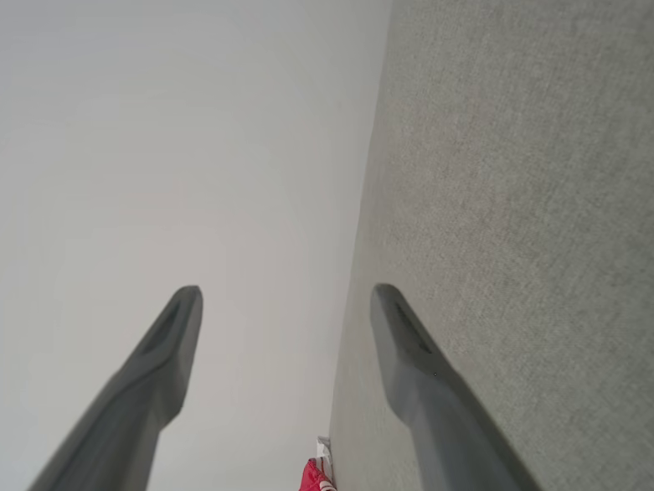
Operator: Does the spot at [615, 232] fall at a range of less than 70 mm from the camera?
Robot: nope
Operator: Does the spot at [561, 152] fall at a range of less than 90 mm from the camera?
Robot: nope
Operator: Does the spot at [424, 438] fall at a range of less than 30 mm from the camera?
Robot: nope
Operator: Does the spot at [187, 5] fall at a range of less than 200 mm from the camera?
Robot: nope
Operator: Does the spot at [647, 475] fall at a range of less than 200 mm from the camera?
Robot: yep
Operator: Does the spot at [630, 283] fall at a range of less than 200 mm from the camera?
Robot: yep
